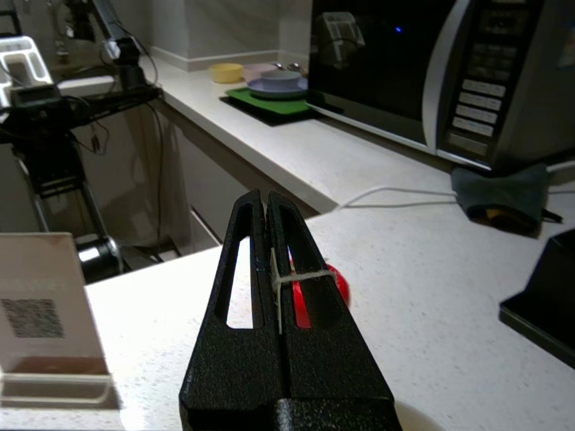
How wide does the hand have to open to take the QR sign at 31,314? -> 4.4 cm
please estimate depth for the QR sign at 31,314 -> 32.1 cm
